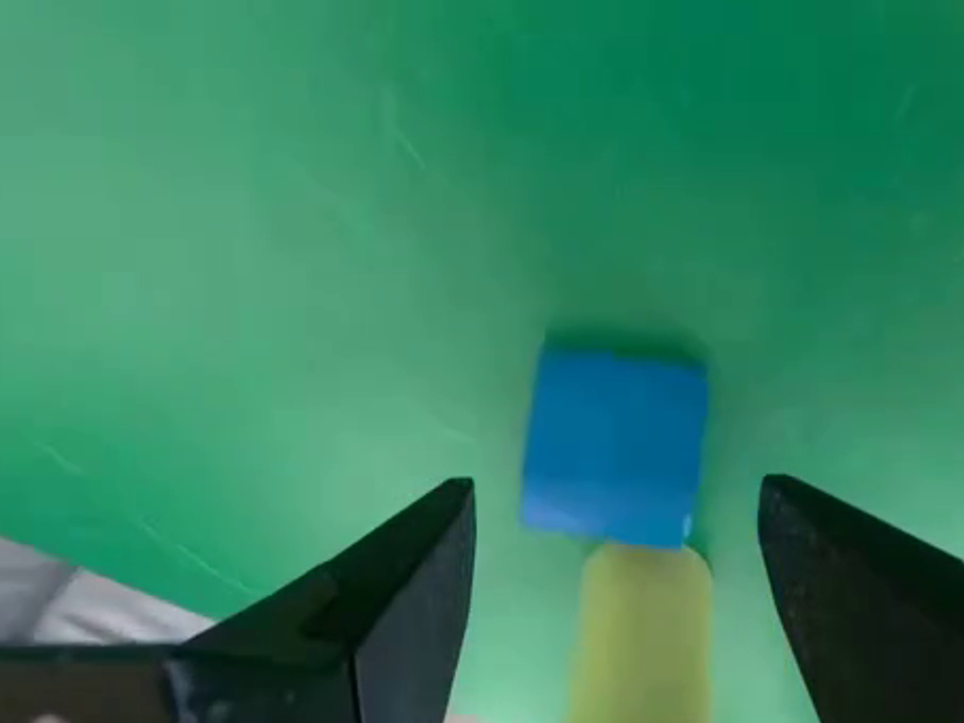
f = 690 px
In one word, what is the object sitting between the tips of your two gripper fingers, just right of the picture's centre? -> Block
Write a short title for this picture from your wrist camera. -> Reaching over a green surface
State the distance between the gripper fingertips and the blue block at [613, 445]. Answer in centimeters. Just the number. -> 1.3
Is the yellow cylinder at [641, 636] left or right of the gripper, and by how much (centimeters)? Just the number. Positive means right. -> 0.7
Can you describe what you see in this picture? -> Two dark gripper fingers reach in over a green surface, with a blue block and a yellow rounded-end object between them and some grey material at the lower left.
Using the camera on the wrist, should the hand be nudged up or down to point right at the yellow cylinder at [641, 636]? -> down
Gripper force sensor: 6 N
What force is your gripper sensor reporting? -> 6 N
